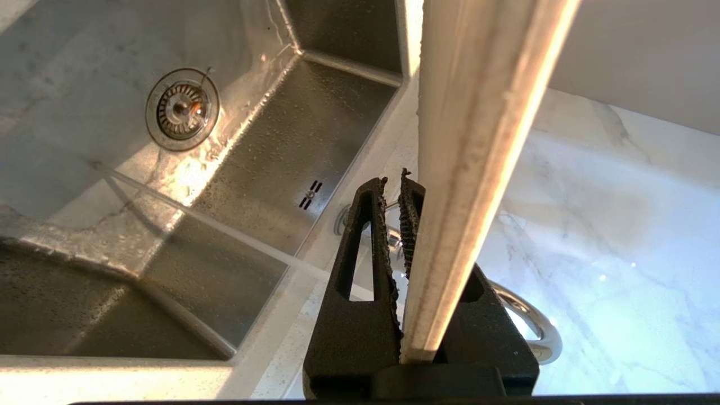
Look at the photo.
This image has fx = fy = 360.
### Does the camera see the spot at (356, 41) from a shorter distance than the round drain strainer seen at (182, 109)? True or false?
false

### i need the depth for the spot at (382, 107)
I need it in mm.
Looks like 581 millimetres.

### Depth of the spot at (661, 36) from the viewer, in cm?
It's roughly 52.5 centimetres from the lens.

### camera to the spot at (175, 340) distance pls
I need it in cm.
The spot at (175, 340) sits about 43.5 centimetres away.

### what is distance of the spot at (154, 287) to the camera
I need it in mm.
495 millimetres, roughly.

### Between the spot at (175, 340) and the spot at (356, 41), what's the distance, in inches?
Around 19.3 inches, point to point.

